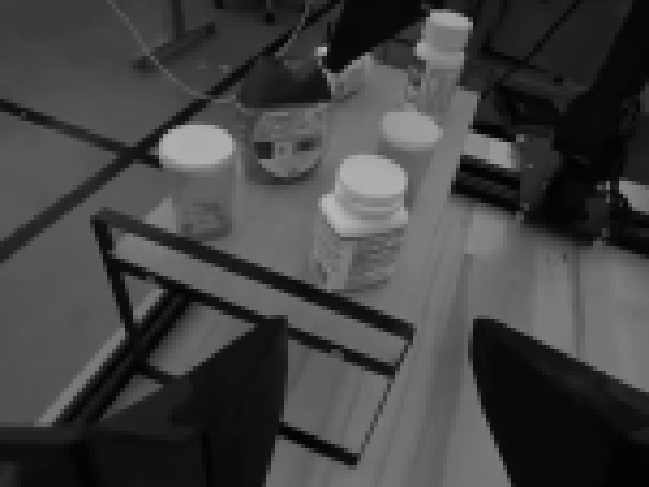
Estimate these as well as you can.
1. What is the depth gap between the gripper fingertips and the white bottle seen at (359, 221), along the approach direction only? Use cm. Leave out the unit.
15.2
